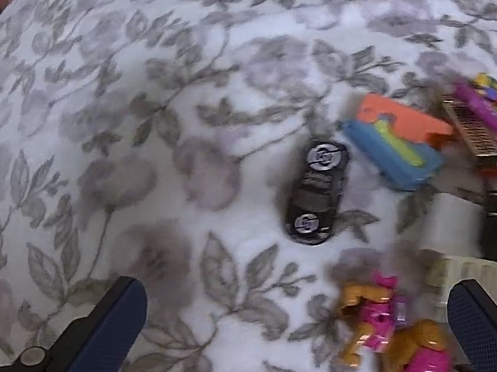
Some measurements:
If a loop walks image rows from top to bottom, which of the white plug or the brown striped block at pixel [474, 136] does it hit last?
the white plug
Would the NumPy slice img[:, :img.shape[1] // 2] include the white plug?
no
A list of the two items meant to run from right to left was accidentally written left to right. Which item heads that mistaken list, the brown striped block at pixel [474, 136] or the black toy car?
the black toy car
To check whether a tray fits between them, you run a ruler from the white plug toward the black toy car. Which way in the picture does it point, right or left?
left
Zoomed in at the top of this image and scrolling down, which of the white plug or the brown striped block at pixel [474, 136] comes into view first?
the brown striped block
